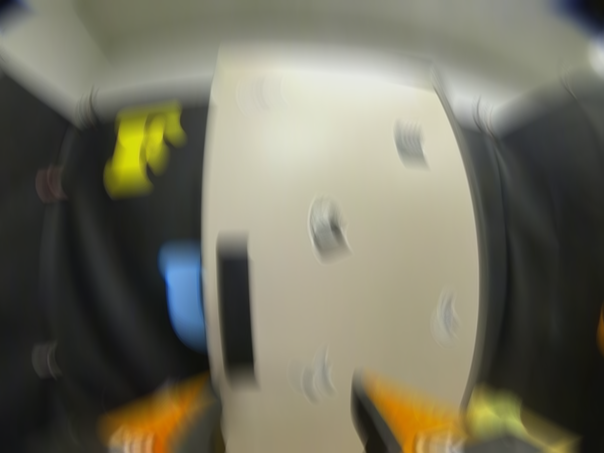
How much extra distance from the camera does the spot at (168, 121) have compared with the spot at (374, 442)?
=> approx. 79.0 cm
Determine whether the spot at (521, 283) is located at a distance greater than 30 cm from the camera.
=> yes
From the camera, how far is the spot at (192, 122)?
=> approx. 87.9 cm
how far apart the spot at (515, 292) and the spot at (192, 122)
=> approx. 139.1 cm
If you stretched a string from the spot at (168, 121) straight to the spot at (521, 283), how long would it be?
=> approx. 148.9 cm
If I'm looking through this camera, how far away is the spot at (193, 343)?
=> approx. 70.5 cm
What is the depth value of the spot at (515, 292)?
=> approx. 79.1 cm
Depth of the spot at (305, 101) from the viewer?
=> approx. 31.3 cm
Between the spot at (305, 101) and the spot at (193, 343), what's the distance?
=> approx. 76.5 cm
